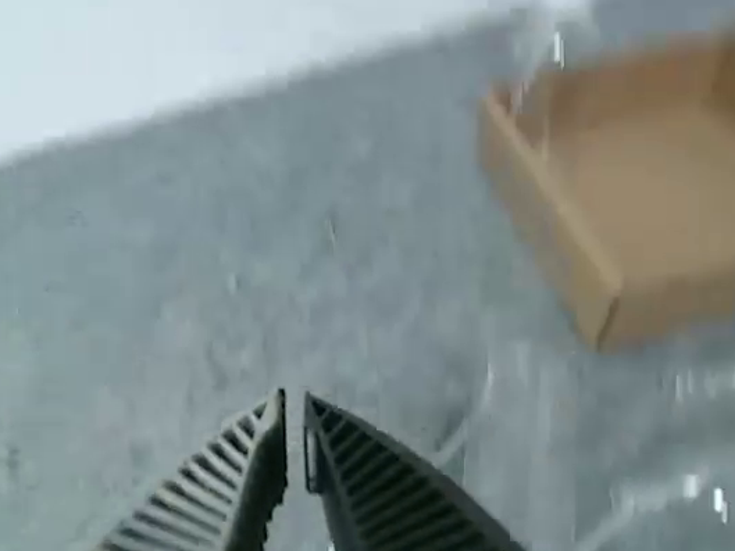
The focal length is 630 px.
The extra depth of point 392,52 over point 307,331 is 16.9 cm.
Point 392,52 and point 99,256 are 28.1 cm apart.
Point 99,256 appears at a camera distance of 39.8 cm.
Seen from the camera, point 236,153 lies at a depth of 45.5 cm.
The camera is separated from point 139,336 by 35.4 cm.
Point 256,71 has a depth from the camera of 54.6 cm.
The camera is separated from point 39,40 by 47.0 cm.
